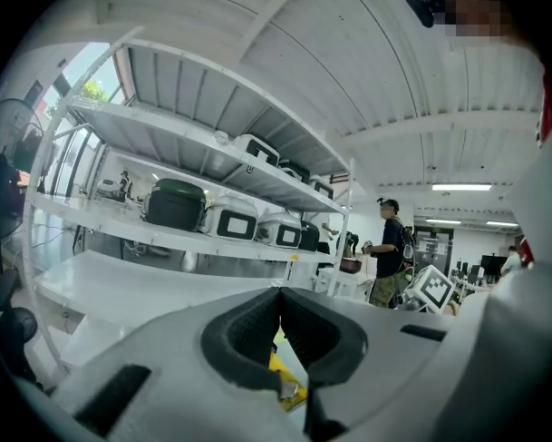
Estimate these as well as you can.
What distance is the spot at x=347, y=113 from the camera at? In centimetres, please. 150 cm.
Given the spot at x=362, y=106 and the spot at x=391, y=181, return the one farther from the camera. The spot at x=391, y=181.
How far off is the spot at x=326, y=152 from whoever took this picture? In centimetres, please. 101 cm.
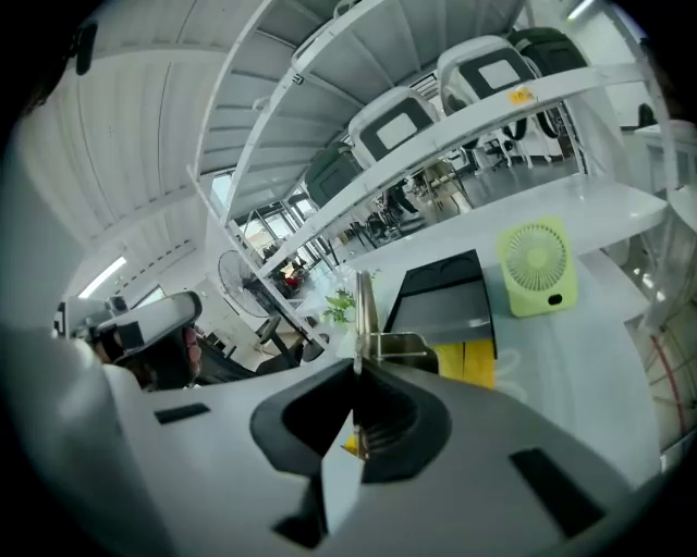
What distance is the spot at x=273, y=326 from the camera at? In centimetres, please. 92 cm.
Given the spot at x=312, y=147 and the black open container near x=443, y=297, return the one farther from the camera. The spot at x=312, y=147.
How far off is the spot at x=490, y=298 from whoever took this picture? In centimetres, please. 30 cm.
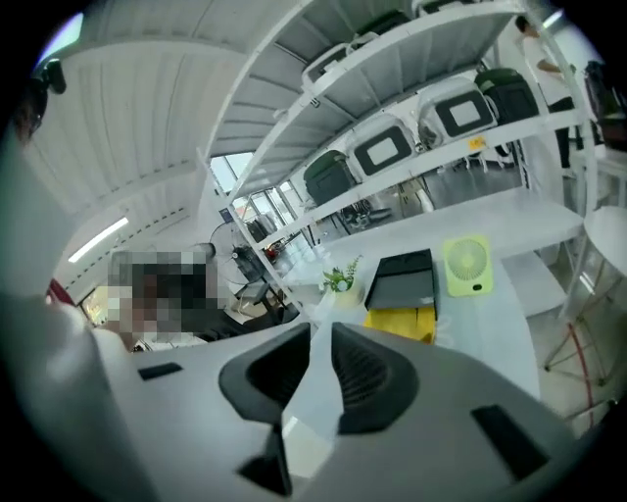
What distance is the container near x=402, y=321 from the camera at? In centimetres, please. 38 cm.
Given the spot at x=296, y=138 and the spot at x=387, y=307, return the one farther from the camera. The spot at x=296, y=138.
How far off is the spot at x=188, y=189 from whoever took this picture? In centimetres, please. 242 cm.
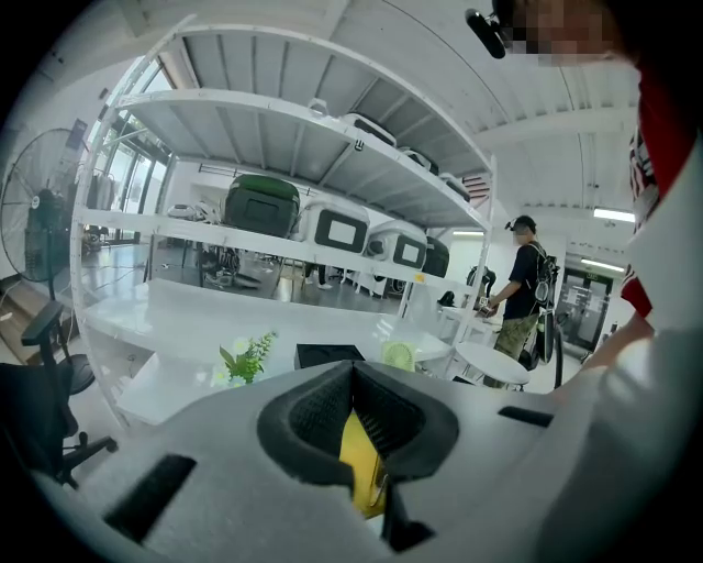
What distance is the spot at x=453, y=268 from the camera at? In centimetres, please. 433 cm.
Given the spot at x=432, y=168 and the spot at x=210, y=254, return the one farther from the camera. The spot at x=210, y=254.
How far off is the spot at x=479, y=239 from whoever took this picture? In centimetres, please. 382 cm.
